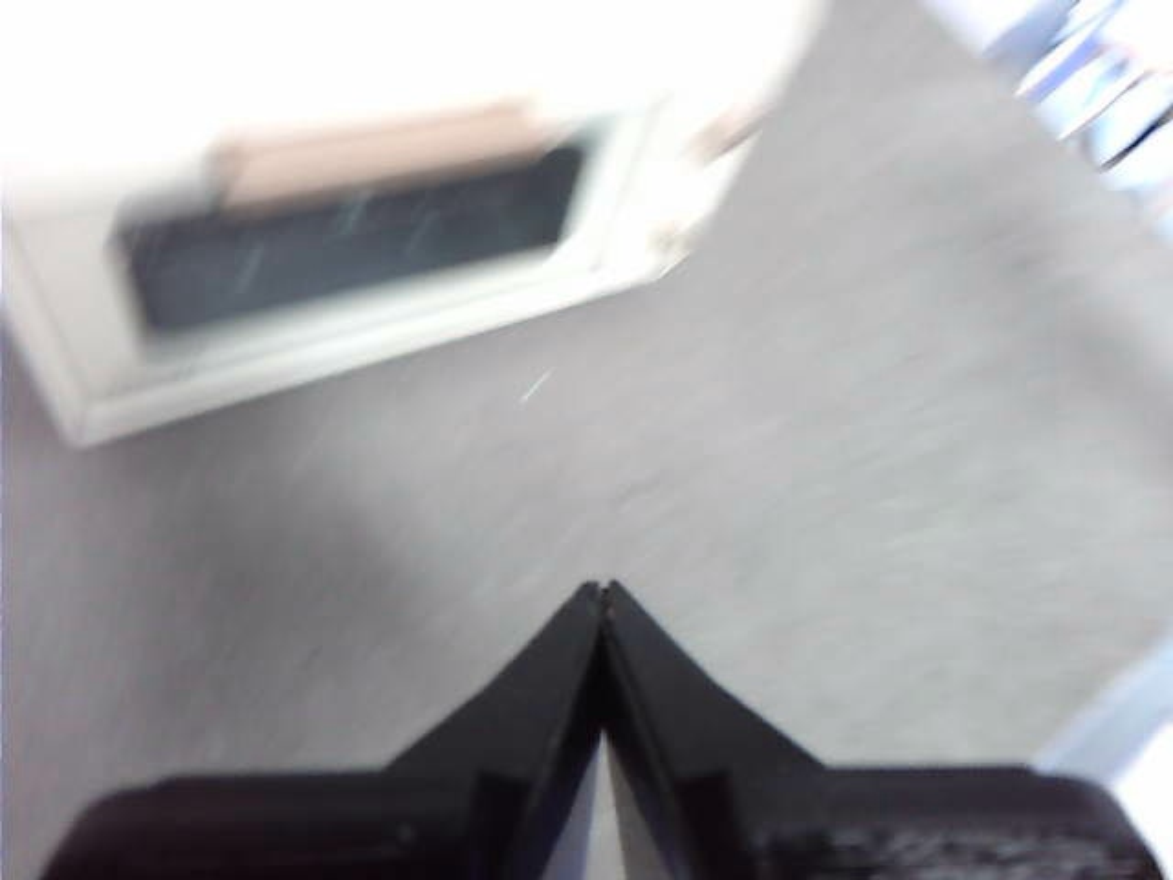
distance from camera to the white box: 27 cm.
